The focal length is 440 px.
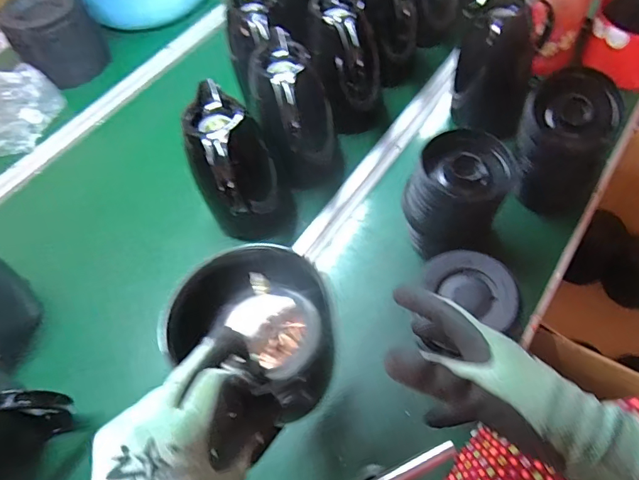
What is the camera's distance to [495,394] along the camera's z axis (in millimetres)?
238

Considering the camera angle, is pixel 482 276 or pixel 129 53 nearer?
pixel 482 276

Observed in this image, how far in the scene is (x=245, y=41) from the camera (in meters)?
0.775

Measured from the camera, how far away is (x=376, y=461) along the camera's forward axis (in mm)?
513

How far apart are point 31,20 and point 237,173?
24.44 inches

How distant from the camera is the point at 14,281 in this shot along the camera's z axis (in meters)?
0.690

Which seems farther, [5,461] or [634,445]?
[5,461]

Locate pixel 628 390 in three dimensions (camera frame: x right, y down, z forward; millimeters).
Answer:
(427, 208, 531)

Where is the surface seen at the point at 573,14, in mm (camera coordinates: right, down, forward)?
(460, -403, 766)

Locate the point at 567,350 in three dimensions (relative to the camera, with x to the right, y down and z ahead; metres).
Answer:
(0.356, 0.159, 0.569)

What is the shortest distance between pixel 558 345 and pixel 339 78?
0.550 meters

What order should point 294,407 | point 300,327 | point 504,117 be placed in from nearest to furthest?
point 300,327
point 294,407
point 504,117

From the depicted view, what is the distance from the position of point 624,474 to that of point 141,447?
0.895 ft

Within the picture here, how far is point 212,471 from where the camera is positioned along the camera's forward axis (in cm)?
26.0

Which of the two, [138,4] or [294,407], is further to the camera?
[138,4]

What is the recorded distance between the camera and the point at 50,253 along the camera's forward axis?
29.95 inches

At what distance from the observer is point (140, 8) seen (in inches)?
43.04

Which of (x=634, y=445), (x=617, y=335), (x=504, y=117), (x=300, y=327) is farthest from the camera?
(x=617, y=335)

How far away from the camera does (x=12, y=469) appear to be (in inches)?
22.62

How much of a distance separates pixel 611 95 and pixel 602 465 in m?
0.535

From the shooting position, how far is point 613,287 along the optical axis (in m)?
0.943

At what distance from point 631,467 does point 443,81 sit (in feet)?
2.549

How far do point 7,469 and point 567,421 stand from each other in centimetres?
64.7
